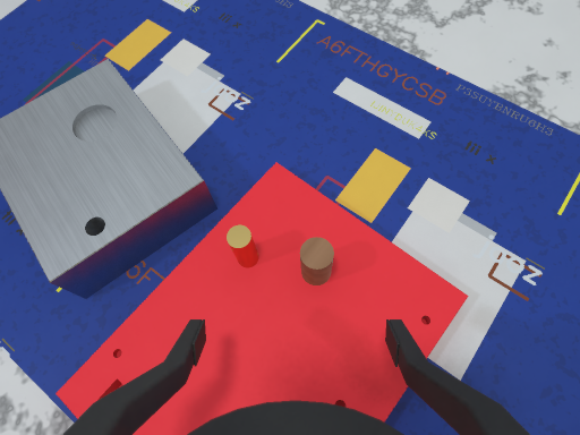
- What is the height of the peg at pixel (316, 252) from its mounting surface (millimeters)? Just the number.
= 31
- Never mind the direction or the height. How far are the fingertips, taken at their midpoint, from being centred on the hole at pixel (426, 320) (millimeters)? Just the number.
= 68
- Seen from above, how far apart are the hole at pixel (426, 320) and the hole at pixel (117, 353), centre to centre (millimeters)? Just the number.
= 164
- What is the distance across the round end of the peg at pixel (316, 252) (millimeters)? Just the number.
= 17
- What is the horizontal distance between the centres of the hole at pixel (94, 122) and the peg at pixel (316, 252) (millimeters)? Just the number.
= 158
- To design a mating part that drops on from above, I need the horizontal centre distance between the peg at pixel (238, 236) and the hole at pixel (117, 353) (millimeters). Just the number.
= 85
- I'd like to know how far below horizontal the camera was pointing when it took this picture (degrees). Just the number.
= 66
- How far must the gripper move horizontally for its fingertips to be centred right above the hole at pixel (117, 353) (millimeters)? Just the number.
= 96
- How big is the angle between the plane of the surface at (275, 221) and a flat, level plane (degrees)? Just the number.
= 0
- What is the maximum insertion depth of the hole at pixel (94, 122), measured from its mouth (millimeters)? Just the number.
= 3
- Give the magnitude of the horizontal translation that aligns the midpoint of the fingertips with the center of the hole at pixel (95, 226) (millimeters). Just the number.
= 124
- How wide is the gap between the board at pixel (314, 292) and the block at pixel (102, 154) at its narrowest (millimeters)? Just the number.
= 13
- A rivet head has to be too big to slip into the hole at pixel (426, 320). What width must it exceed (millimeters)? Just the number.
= 5
